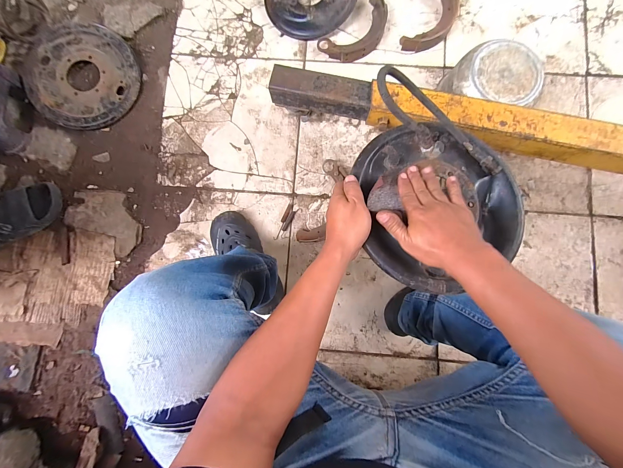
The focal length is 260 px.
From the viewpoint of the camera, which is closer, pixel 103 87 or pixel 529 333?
pixel 529 333

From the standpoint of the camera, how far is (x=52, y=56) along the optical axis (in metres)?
0.720

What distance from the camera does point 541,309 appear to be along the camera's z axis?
25.3 cm

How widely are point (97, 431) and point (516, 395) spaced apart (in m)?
0.863

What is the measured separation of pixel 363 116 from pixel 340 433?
0.604m

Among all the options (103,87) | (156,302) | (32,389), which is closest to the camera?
(156,302)

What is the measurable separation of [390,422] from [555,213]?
737 millimetres

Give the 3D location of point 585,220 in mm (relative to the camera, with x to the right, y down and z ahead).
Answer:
(736, -37, 705)

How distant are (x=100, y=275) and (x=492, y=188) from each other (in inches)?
36.31

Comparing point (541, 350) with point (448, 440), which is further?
point (448, 440)

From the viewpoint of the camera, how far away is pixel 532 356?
25.5 cm

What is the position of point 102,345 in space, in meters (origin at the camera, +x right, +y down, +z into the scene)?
(-0.191, 0.102, 0.241)

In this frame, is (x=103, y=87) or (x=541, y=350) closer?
(x=541, y=350)

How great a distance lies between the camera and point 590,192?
71.5 cm

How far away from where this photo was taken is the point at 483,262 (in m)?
0.288

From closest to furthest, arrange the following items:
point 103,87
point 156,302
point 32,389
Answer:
point 156,302 → point 32,389 → point 103,87

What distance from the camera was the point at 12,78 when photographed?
2.331 ft

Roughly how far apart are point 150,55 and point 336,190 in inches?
30.70

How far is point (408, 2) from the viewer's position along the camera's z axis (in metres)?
0.769

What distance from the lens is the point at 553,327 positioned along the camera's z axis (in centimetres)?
24.4

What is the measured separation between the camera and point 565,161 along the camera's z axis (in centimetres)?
60.4

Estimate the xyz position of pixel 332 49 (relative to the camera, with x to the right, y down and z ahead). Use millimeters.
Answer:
(60, -521, 745)

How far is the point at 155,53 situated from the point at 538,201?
1.163m
